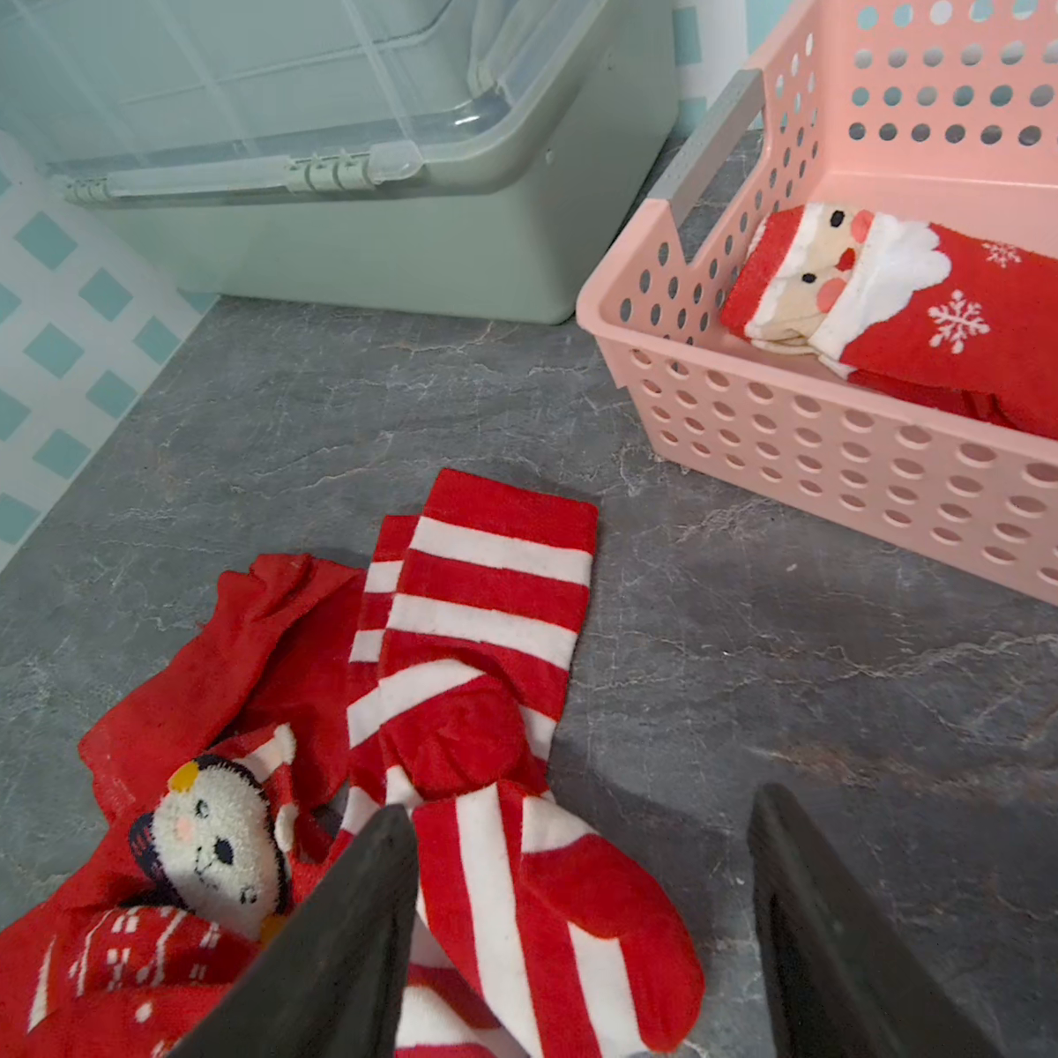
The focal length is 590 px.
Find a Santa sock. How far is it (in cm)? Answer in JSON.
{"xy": [560, 931], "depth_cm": 18.2}
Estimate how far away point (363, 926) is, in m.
0.079
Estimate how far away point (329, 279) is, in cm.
38.8
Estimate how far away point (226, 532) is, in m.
0.351
